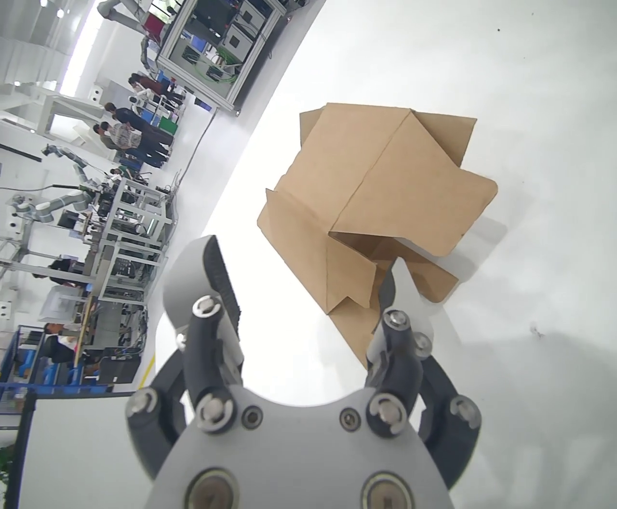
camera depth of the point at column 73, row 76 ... 4.47 m
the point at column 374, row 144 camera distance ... 0.12 m
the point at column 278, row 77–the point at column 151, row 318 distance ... 3.35 m
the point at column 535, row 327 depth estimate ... 0.10 m
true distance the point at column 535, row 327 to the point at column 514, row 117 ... 0.12 m
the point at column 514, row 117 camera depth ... 0.13 m
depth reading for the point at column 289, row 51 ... 2.04 m
